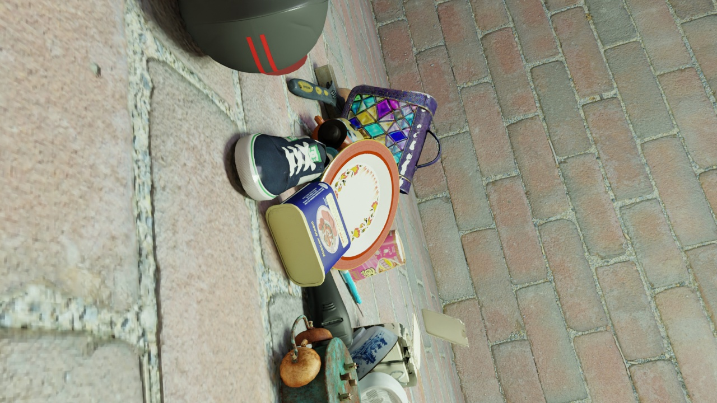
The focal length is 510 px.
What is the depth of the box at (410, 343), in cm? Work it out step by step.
Edges: (365, 374), (467, 344)
Real size across the view ≈ 18.2 cm
Apparent size = √((467 - 365)² + (374 - 344)²) = 106 px
Distance = focal length × real size / apparent size = 510 × 18.2 / 106 = 87.6 cm
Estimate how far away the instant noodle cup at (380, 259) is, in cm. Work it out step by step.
Edges: (349, 271), (404, 251)
Real size across the view ≈ 11.4 cm
Apparent size = √((404 - 349)² + (271 - 251)²) = 59 px
Distance = focal length × real size / apparent size = 510 × 11.4 / 59 = 98.5 cm
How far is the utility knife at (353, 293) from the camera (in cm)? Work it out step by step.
Edges: (339, 270), (363, 315)
Real size across the view ≈ 9.6 cm
Apparent size = √((363 - 339)² + (315 - 270)²) = 51 px
Distance = focal length × real size / apparent size = 510 × 9.6 / 51 = 96.0 cm
